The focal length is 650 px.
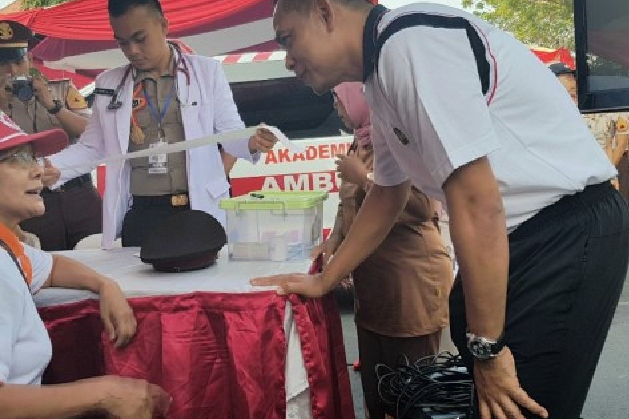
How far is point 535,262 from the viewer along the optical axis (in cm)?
127

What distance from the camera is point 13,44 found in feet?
10.3

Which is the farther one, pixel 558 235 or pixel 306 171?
pixel 306 171

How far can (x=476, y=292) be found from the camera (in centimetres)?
120

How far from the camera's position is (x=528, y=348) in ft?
4.17

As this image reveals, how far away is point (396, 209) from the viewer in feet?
6.11

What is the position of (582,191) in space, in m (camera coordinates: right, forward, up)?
(0.52, 1.29, 0.04)

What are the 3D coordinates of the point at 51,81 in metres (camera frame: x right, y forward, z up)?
(-1.48, 3.61, 0.72)

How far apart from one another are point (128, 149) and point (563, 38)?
21.5 m

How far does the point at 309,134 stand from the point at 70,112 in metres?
2.32

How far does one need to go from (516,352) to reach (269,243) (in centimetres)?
101

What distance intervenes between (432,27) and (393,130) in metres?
0.27

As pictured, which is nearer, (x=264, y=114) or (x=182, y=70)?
(x=182, y=70)

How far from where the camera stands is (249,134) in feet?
6.66

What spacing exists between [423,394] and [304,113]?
3.93m

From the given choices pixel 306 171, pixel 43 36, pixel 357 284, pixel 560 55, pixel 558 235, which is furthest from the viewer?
pixel 560 55

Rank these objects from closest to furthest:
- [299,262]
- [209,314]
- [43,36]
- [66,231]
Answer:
[209,314], [299,262], [66,231], [43,36]

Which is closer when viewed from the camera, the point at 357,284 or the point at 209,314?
the point at 209,314

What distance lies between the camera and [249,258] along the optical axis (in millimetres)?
2134

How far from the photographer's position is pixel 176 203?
8.28ft

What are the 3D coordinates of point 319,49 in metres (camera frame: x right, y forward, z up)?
(0.01, 1.42, 0.35)

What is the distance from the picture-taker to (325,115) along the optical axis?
5.23 metres

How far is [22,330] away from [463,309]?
0.91 metres
